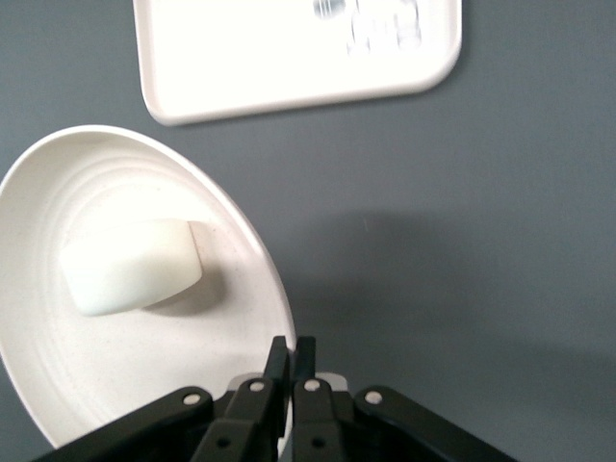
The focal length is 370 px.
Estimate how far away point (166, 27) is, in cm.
36.3
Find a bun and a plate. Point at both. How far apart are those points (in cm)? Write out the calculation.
Bun: at (131, 265), depth ≈ 16.1 cm
Plate: at (115, 385), depth ≈ 21.8 cm
Difference across the image ≈ 8.4 cm
Depth difference = 21.8 − 16.1 = 5.7 cm
Distance = √(difference across the image² + depth difference²) = √(8.4² + 5.7²) = 10.2 cm
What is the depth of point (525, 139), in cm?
27.2
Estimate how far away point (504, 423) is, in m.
0.30
